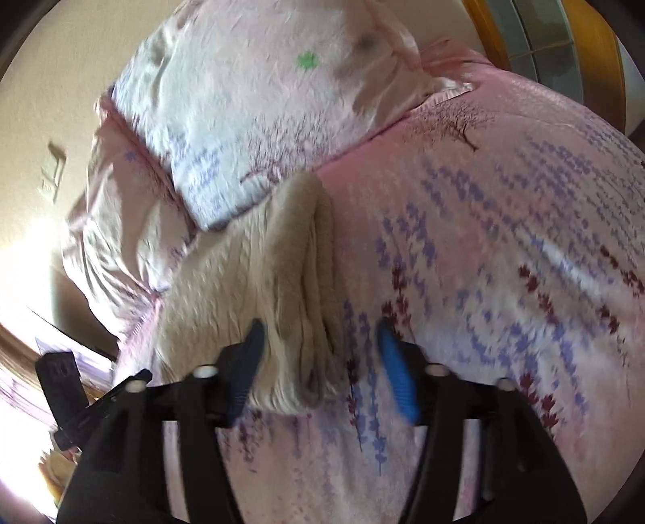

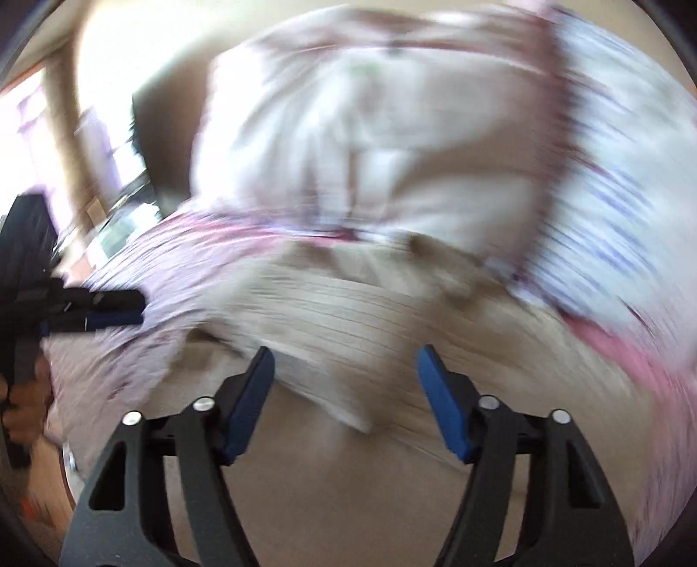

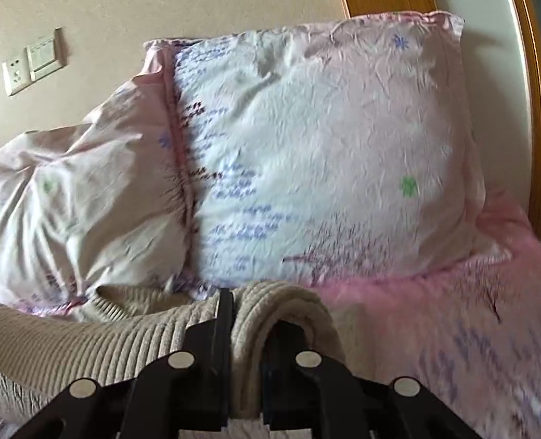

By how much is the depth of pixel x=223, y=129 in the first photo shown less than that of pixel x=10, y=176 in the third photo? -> 158 millimeters
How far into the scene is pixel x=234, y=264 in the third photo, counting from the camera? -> 416 millimeters
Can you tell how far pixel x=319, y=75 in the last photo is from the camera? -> 369 millimeters
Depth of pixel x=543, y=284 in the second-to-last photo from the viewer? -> 234 millimeters
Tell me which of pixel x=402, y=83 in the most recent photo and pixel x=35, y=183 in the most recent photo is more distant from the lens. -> pixel x=35, y=183 in the most recent photo
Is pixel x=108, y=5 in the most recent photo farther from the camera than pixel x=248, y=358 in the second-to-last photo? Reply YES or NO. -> YES
